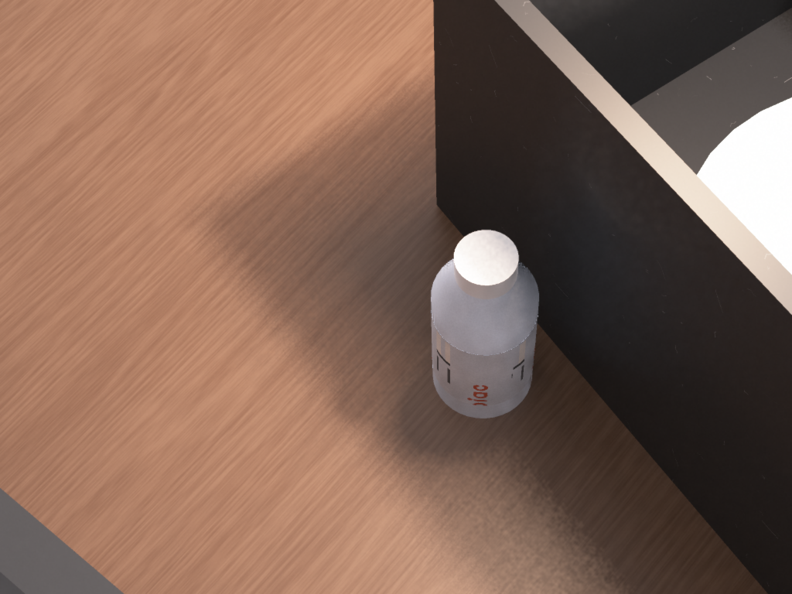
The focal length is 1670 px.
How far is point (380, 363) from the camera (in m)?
0.883
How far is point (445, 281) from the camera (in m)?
0.797
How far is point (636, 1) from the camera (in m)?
0.870
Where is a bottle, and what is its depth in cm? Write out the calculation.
Position in the image: (483, 326)
Edges: (431, 324), (536, 324)
Size in the image = 536 - 431 = 105 px
Actual size ~ 5.0 cm
Distance from the camera = focal length * actual size / size in the image = 1670 * 5.0 / 105 = 79.5 cm
